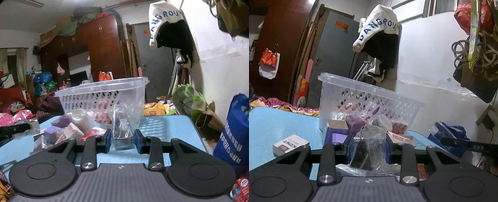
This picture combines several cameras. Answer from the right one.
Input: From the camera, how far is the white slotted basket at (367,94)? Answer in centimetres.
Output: 29.7 cm
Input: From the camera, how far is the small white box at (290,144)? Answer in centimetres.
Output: 18.4 cm
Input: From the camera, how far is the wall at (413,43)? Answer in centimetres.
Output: 123.8 cm
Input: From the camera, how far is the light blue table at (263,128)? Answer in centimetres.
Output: 21.4 cm
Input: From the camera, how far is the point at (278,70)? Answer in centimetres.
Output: 184.5 cm
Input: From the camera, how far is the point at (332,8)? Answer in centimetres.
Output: 240.8 cm
